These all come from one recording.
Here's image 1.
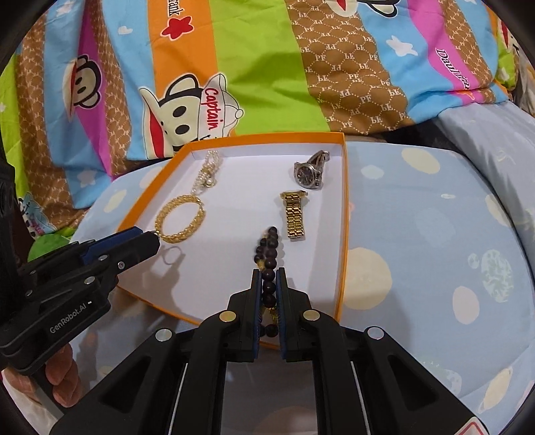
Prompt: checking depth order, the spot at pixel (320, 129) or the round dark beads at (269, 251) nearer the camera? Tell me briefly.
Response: That would be the round dark beads at (269, 251).

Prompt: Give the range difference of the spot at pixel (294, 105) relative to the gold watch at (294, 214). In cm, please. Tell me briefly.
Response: Looks like 14.0 cm.

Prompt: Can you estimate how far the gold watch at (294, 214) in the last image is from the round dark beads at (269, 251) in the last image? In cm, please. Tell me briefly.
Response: They're about 4.2 cm apart.

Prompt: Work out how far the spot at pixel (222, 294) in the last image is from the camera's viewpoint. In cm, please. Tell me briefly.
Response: Looks like 14.4 cm.

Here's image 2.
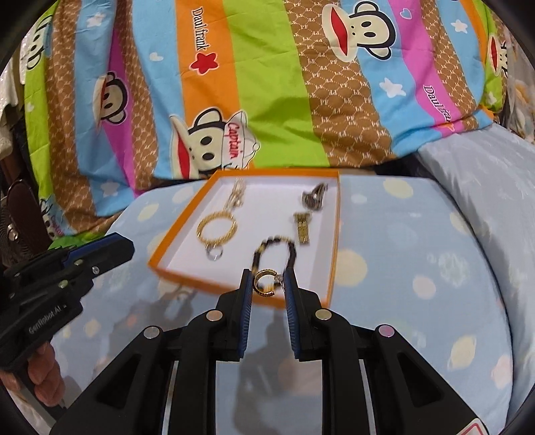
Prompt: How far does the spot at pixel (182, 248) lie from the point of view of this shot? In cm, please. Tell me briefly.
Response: About 26.9 cm.

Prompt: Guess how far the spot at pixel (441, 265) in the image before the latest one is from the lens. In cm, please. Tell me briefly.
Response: Roughly 11.3 cm.

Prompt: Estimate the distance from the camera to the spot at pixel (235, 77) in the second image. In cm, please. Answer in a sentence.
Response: The spot at pixel (235, 77) in the second image sits about 37.5 cm away.

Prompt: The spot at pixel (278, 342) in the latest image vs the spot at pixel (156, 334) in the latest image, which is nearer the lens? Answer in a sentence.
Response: It looks like the spot at pixel (156, 334) in the latest image is nearer.

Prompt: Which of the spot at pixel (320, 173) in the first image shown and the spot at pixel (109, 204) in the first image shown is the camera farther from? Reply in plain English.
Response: Probably the spot at pixel (109, 204) in the first image shown.

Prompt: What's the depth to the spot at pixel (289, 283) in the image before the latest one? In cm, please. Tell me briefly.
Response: 13.9 cm.

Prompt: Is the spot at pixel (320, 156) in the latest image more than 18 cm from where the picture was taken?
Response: Yes.

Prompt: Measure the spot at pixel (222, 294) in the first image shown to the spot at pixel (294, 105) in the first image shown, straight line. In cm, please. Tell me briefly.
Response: 30.9 cm or so.

